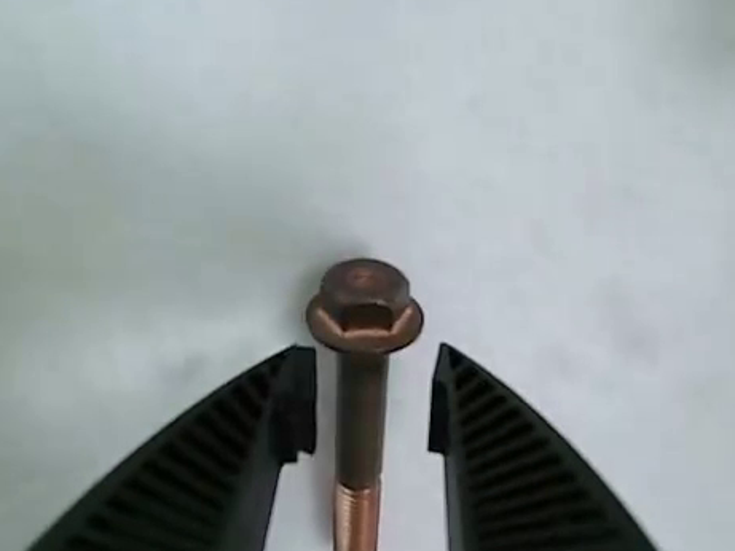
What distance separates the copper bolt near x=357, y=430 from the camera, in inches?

5.6 inches

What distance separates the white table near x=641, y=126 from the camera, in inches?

5.0 inches

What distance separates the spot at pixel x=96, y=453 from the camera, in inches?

6.2 inches

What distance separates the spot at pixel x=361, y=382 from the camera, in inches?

5.3 inches

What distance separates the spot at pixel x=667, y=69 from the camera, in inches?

4.9 inches

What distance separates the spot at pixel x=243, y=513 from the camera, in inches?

3.8 inches

